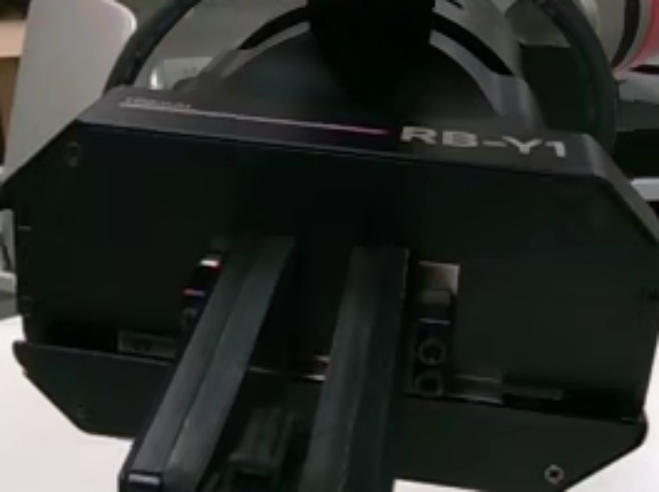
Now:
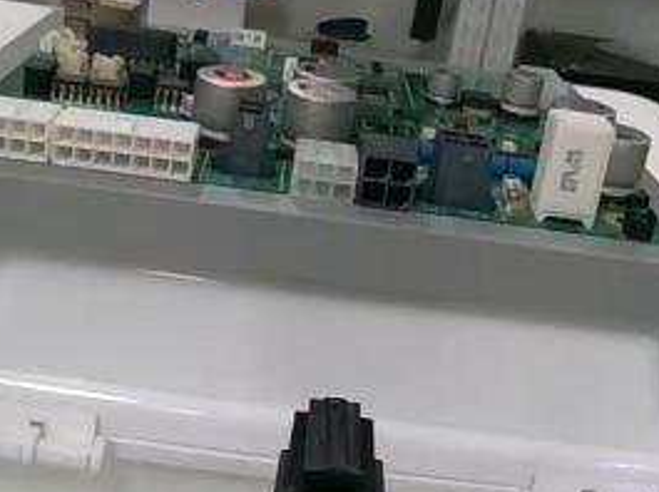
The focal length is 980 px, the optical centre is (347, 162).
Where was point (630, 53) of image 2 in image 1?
[643, 94]
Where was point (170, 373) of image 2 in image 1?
out of view
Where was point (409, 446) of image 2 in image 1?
out of view
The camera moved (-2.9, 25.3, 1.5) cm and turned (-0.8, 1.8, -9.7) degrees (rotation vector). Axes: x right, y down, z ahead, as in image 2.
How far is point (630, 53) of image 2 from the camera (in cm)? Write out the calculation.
Match in image 1: (643, 94)
Lens distortion: small
Without the rotation = (643, 94) rotated by (0.8, -1.8, 9.7) degrees = (618, 129)
Shift in y = 129 - 53 = 76 px
Pixels from centre = 129 - 162 = -33 px
Depth = (focal length * move down - pixels from centre * move ahead) / shift = (980 * 25.3 - (-33) * 1.5) / 76 = (24794 - (-49.5)) / 76 = 24843.5 / 76 = 326.9 cm
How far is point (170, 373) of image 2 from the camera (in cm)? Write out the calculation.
Match in image 1: out of view, so can't triangulate
Depth ~ 22.9 cm
